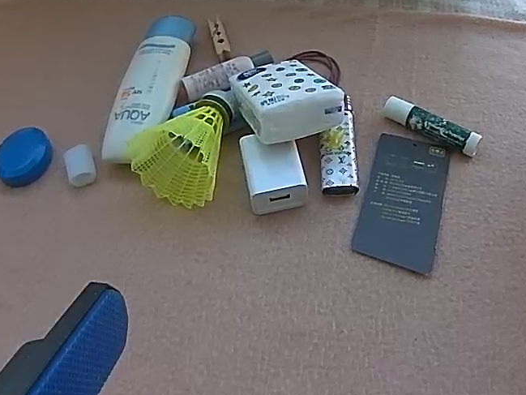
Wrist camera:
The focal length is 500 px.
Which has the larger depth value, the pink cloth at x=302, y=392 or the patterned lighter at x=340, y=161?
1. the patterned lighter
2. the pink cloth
1
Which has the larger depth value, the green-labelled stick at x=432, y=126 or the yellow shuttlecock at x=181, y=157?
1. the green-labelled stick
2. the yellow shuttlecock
1
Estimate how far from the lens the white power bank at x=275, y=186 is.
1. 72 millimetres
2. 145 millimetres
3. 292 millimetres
3
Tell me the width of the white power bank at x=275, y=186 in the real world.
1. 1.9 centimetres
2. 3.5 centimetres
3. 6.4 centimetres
2
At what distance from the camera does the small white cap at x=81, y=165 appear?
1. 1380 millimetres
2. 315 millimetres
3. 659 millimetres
2
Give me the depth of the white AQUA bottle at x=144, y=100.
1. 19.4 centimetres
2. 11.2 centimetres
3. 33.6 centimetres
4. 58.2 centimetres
3
